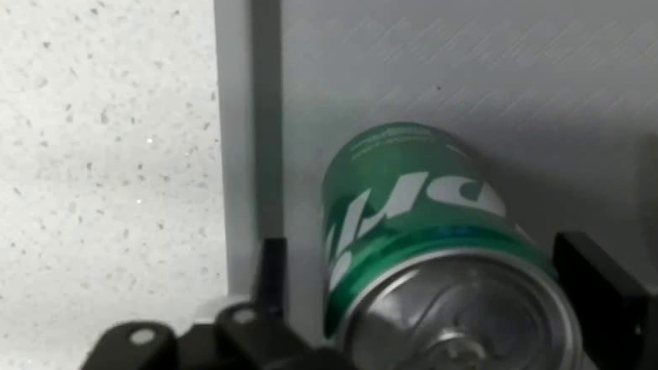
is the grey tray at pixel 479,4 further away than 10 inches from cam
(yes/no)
no
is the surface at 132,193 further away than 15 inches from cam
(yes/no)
no
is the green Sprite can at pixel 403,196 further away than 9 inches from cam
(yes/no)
no
